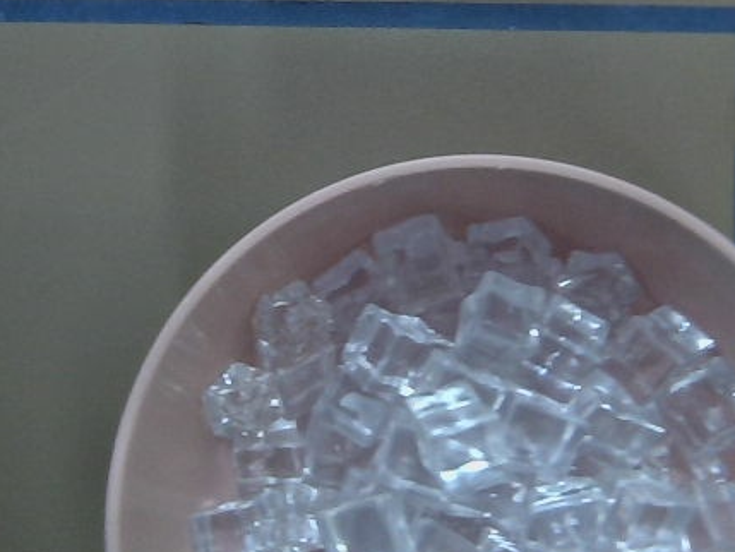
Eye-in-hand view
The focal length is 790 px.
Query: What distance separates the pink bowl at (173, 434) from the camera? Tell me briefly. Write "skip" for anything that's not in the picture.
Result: Around 0.241 metres.
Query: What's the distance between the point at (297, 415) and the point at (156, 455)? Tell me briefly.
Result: It comes to 0.050 metres.
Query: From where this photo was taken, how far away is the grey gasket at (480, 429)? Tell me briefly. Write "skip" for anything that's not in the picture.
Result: skip
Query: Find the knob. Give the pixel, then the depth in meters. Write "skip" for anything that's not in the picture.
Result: skip
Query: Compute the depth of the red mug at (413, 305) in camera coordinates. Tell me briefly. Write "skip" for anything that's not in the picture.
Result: skip
